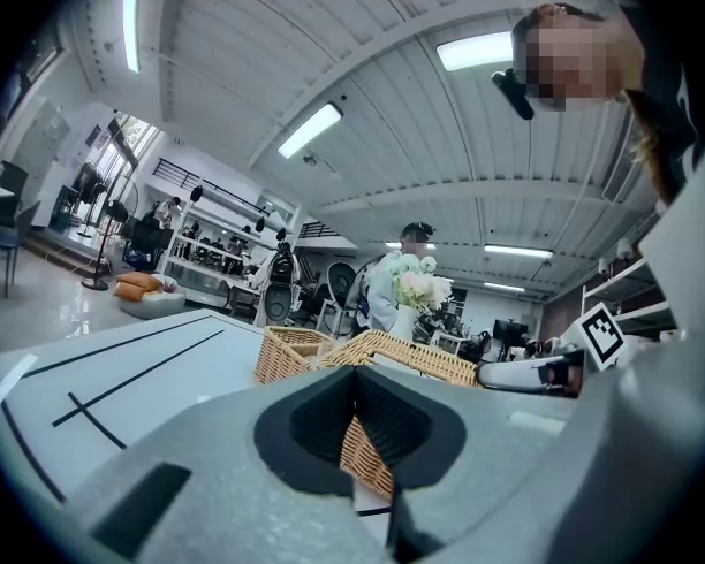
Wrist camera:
Q1. Say the depth of the box at column 406, row 359.
A1. 0.22 metres

Q2. How much distance separates the camera from point column 461, row 309?
A2. 4.98 metres

Q3. What's the z-distance of point column 310, row 174 from the camera?
A3. 2.93 metres

Q4. how far between the box at column 406, row 359 and point column 469, row 135
A4. 2.32 metres

Q5. Which sits further from the lens, point column 366, row 170 or point column 495, row 167?
A5. point column 366, row 170

Q6. Which has more distance from the camera: point column 447, row 238 or point column 469, row 135?
A6. point column 447, row 238

